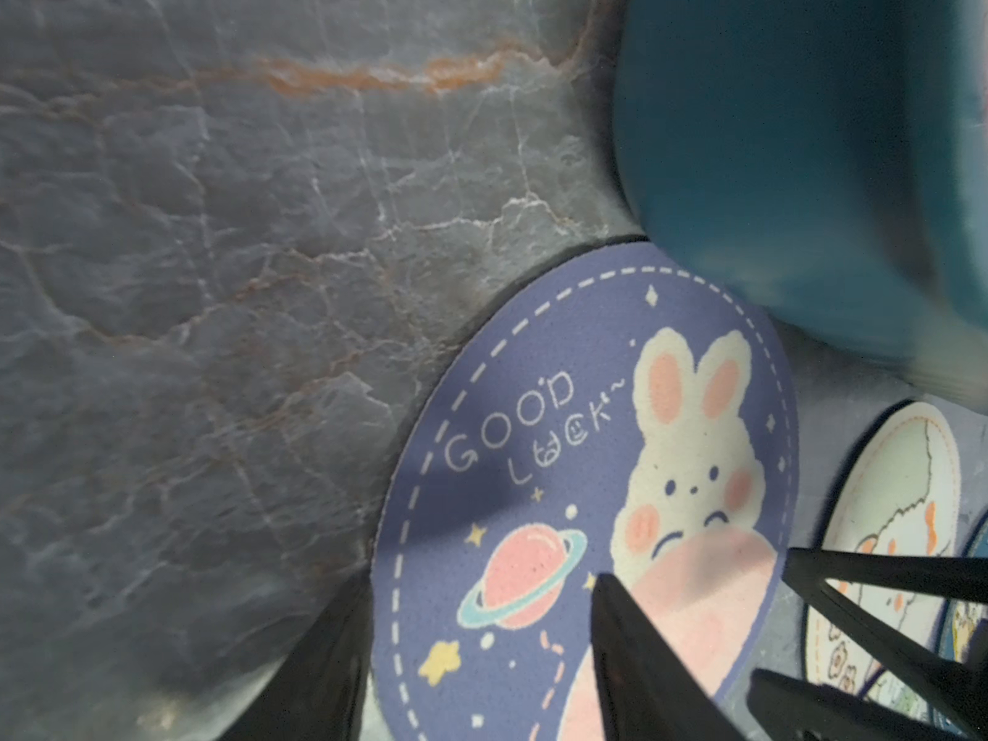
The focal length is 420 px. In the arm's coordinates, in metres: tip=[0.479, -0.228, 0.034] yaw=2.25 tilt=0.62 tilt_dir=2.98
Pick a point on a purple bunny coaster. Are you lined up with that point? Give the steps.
Purple bunny coaster: pixel (569, 449)
Spot straight below the gripper: (451, 577)
Error right in the image: about 0.035 m
Error up in the image: about 0.027 m
Image right, in the arm's axes = (cos(yaw), sin(yaw)) = (cos(2.25), sin(2.25)) = (-0.628, 0.778)
Image up, in the arm's axes = (-sin(yaw), cos(yaw)) = (-0.778, -0.628)
Move = error right * image right + error up * image up = 0.035 * (-0.628, 0.778) + 0.027 * (-0.778, -0.628) = (-0.043, 0.010) m
Target = tip + move = (0.479, -0.228) + (-0.043, 0.010) = (0.436, -0.218) m
Distance to move = sqrt((-0.043)^2 + 0.010^2) = 0.044 m
Lined up (within 0.02 m)? 0.044 >= 0.02, so no
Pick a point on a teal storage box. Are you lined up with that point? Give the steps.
Teal storage box: pixel (772, 160)
Spot straight below the gripper: (451, 577)
Error right in the image: about 0.037 m
Error up in the image: about 0.084 m
Image right, in the arm's axes = (cos(yaw), sin(yaw)) = (cos(2.25), sin(2.25)) = (-0.628, 0.778)
Image up, in the arm's axes = (-sin(yaw), cos(yaw)) = (-0.778, -0.628)
Move = error right * image right + error up * image up = 0.037 * (-0.628, 0.778) + 0.084 * (-0.778, -0.628) = (-0.089, -0.024) m
Target = tip + move = (0.479, -0.228) + (-0.089, -0.024) = (0.390, -0.252) m
Distance to move = sqrt((-0.089)^2 + (-0.024)^2) = 0.092 m
Lined up (within 0.02 m)? 0.092 >= 0.02, so no
